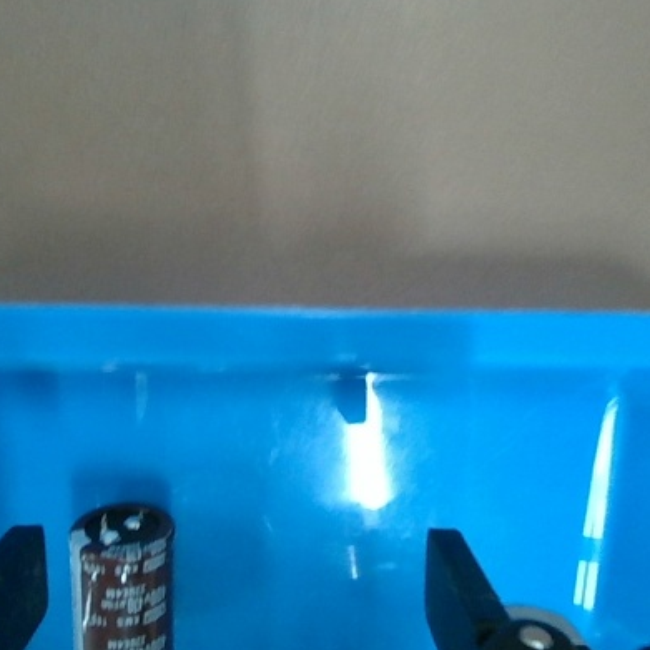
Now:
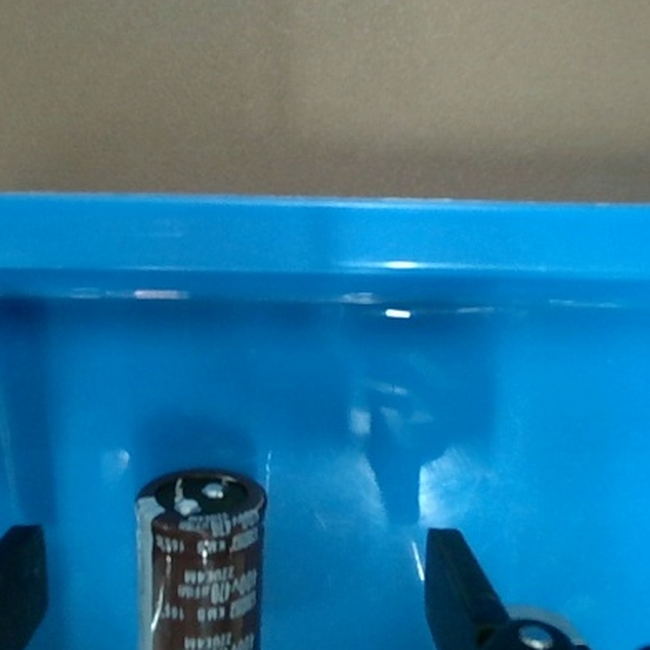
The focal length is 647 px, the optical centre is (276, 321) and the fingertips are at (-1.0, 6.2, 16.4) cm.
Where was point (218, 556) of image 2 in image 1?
[134, 576]
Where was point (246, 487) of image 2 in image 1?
[159, 520]
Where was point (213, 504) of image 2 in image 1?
[130, 535]
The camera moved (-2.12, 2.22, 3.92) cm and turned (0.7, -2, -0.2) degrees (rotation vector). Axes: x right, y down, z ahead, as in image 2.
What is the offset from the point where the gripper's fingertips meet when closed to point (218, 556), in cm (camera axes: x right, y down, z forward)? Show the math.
Same point in image 1: (134, 576)
Lens distortion: small
Corrected for the turn = (134, 576) rotated by (-0.7, 2, 0.2) degrees = (156, 583)
Shift in x = 156 - 218 = -62 px
Pixels from centre = 156 - 276 = -120 px
Depth = (focal length * move right - pixels from centre * move ahead) / shift = (647 * (-2.12) - (-120) * 3.92) / (-62) = (-1371.64 - (-470.4)) / (-62) = -901.24 / (-62) = 14.5 cm
Right of the camera = (x - centre x) * depth / focal length = (218 - 276) * 14.5 / 647 = -1.3 cm
Down from the camera = (y - centre y) * depth / focal length = (556 - 321) * 14.5 / 647 = 5.3 cm
Offset = (right, down, depth) - fingertips = (-1.3, 5.3, 14.5) - (-1.0, 6.2, 16.4) = (-0.3, -0.9, -1.9) cm
Would the fingertips close on that exact spot? maybe
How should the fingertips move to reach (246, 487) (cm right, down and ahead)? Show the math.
Same point in image 1: (159, 520)
Lens distortion: small
Corrected for the turn = (159, 520) rotated by (-0.7, 2, 0.2) degrees = (181, 527)
Shift in x = 181 - 246 = -65 px
Pixels from centre = 181 - 276 = -95 px
Depth = (focal length * move right - pixels from centre * move ahead) / shift = (647 * (-2.12) - (-95) * 3.92) / (-65) = (-1371.64 - (-372.4)) / (-65) = -999.24 / (-65) = 15.4 cm
Right of the camera = (x - centre x) * depth / focal length = (246 - 276) * 15.4 / 647 = -0.7 cm
Down from the camera = (y - centre y) * depth / focal length = (487 - 321) * 15.4 / 647 = 4.0 cm
Offset = (right, down, depth) - fingertips = (-0.7, 4.0, 15.4) - (-1.0, 6.2, 16.4) = (0.3, -2.2, -1.0) cm
Would the fingertips close on that exact spot? no
